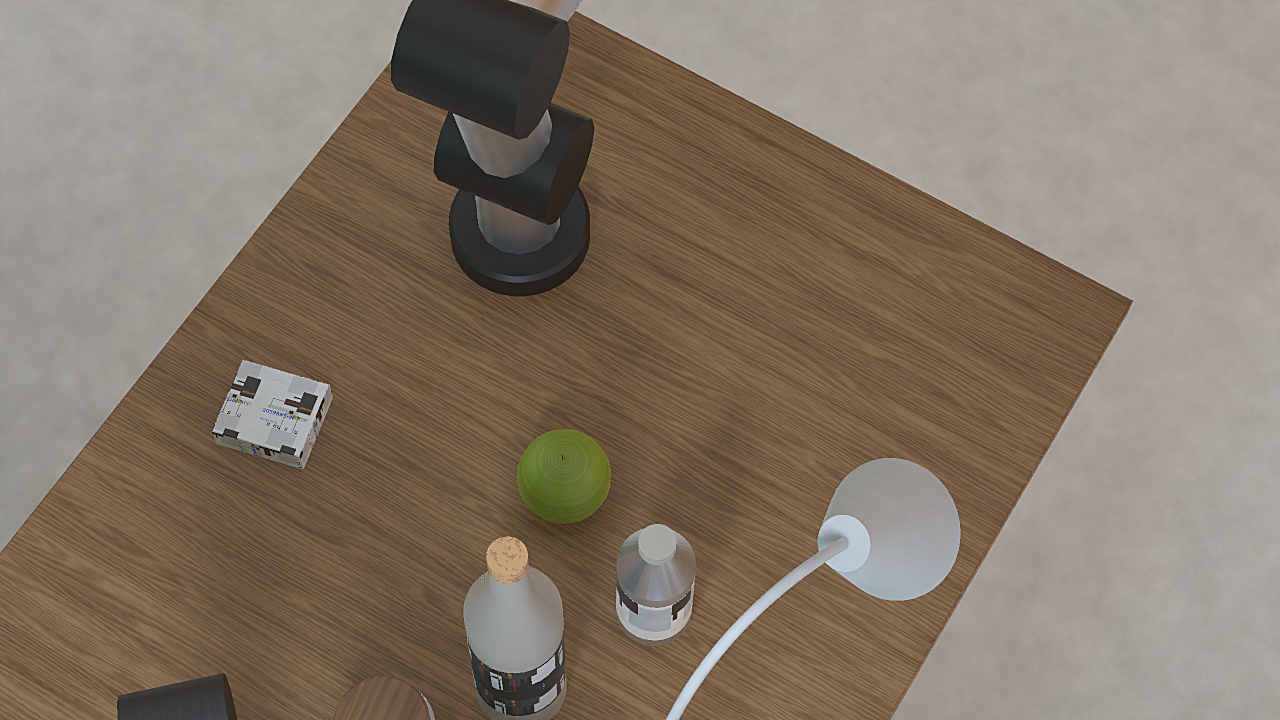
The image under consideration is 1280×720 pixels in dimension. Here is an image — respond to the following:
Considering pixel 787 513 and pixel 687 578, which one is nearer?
pixel 687 578

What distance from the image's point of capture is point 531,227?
199.1 centimetres

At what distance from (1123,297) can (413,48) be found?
0.73 m

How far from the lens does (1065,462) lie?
290.1cm

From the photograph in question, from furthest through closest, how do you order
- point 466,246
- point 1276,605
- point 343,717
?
point 1276,605 > point 466,246 > point 343,717

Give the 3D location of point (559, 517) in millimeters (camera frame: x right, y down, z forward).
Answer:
(-68, 133, 1910)

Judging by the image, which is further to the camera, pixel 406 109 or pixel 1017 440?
pixel 406 109

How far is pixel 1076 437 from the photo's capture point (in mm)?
2916

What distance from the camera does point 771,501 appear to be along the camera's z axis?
1964mm

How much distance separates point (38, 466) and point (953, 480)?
54.34 inches

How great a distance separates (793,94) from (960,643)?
2.700 ft

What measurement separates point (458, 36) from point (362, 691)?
1.700 feet

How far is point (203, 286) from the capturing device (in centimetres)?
299.6

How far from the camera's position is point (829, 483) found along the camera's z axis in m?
1.97

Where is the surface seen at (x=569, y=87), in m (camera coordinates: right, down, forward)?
(-0.067, -0.260, 2.150)

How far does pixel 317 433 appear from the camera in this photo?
198.4 cm

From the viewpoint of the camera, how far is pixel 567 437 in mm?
1913
